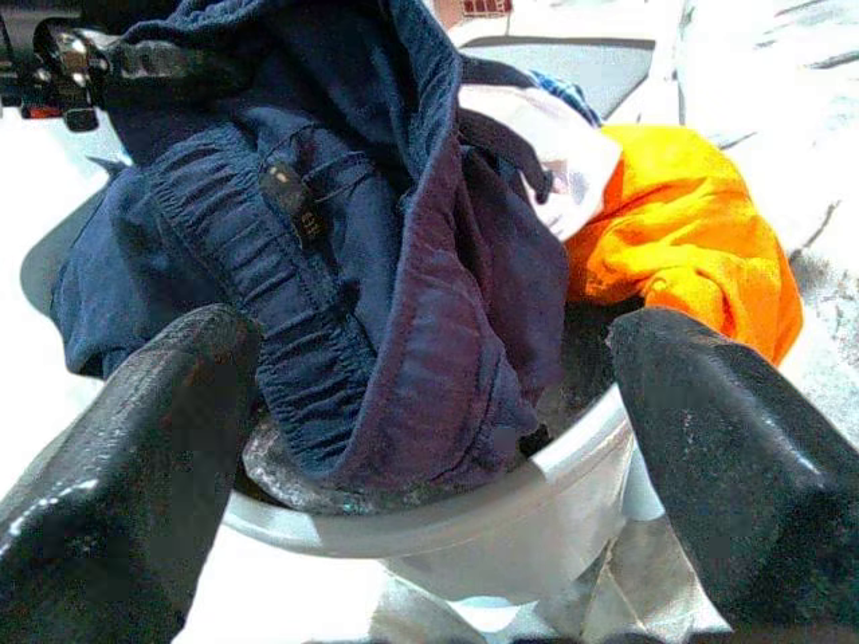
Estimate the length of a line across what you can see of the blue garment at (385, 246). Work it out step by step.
True size ≈ 19.9 cm
Edge pixels: (124, 173), (564, 297)
Size in the image = sqrt((564 - 124)^2 + (297 - 173)^2) = 457 px
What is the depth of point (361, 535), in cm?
20.5
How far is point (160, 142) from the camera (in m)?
0.214
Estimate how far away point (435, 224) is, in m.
0.166
